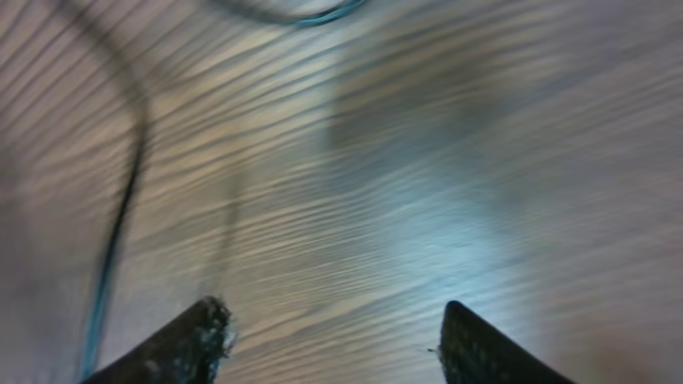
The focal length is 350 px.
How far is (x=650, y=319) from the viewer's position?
0.634 feet

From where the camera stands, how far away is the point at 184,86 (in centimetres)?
17.9

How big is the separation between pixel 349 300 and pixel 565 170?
144mm

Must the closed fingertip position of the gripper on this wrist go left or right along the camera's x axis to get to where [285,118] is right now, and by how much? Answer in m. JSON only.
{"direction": "left", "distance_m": 0.027}

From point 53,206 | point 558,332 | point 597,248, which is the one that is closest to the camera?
point 597,248

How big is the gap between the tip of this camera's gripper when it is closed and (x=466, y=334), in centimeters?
3.4

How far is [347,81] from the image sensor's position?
16.3cm

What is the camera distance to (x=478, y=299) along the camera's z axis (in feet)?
0.681

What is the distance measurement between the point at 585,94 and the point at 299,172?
0.453ft

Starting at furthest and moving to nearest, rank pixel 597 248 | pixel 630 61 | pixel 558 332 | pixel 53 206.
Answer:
1. pixel 53 206
2. pixel 558 332
3. pixel 597 248
4. pixel 630 61

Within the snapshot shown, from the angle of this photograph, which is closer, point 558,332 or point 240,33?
point 240,33

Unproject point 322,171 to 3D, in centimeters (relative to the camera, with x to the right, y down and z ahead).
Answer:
(-0.8, -1.1, 18.7)

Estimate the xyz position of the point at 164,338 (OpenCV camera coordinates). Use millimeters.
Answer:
(-35, 30, 69)

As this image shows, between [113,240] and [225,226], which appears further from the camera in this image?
[113,240]

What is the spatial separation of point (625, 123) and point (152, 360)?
19.2 cm

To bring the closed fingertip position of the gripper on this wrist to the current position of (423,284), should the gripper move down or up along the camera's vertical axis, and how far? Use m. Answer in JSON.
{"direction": "down", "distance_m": 0.022}

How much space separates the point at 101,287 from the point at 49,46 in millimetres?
175

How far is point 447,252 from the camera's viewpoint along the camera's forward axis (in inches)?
7.73

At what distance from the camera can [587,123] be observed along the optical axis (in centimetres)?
15.3

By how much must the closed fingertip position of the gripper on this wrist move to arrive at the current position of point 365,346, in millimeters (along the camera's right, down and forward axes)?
(19, 75, 149)

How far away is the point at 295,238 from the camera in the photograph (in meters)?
0.211

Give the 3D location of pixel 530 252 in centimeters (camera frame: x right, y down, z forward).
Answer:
(10.5, 3.3, 18.7)

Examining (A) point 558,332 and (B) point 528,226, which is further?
(A) point 558,332

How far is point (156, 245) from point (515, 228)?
22.5 cm

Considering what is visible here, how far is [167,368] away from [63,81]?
0.196m

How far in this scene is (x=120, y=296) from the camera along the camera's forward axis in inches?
10.47

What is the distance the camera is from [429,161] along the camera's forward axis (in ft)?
0.570
